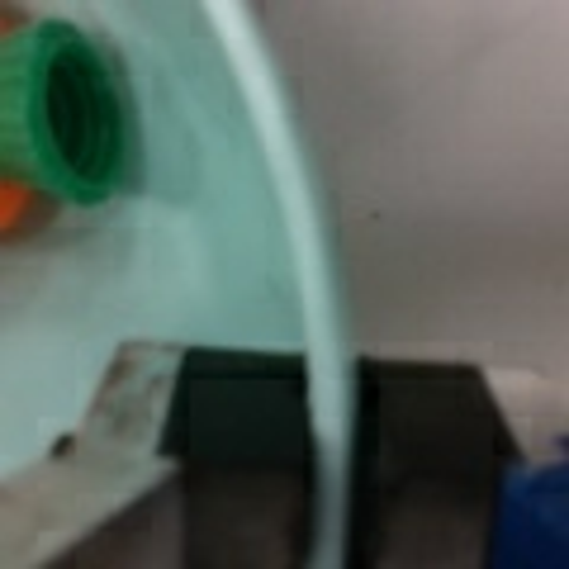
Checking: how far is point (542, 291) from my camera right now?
13.5 centimetres

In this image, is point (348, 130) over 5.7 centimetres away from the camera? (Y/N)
Y

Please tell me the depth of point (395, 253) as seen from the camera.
13.3 centimetres

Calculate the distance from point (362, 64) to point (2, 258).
6.9 centimetres

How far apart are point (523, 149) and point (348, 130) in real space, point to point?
3.2 centimetres

